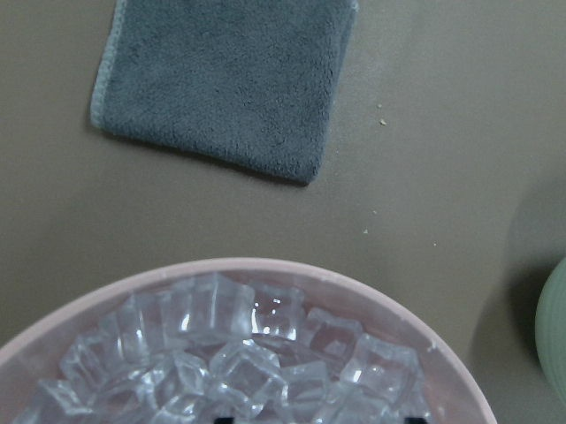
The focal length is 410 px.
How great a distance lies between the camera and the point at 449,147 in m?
0.262

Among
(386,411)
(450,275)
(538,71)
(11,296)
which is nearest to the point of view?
(386,411)

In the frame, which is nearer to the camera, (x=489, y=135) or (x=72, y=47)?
(x=72, y=47)

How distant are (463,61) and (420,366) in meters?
0.204

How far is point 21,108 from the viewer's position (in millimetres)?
206

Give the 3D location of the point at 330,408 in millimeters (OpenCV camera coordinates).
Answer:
(18, 78, 161)

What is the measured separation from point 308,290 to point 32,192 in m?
0.149

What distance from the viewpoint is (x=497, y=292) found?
26.2 centimetres

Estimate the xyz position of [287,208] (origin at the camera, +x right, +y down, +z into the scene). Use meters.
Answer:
(0.002, -0.002, 0.234)

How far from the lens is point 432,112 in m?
0.261

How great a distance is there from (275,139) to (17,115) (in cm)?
13.1

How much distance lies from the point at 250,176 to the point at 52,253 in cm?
10.8

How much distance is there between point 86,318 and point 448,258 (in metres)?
0.206

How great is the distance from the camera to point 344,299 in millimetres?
151

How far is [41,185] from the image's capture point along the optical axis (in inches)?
8.09

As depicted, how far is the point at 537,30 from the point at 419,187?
0.487 ft

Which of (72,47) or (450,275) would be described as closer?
(72,47)

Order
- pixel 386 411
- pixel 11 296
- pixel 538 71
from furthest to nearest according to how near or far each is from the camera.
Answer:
pixel 538 71 → pixel 11 296 → pixel 386 411

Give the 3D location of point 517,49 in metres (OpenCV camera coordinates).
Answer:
(0.160, -0.111, 0.280)

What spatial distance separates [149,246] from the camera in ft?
0.706

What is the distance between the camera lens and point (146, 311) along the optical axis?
0.488 ft

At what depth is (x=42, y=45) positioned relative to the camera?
21.0 cm

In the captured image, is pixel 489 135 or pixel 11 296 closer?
pixel 11 296
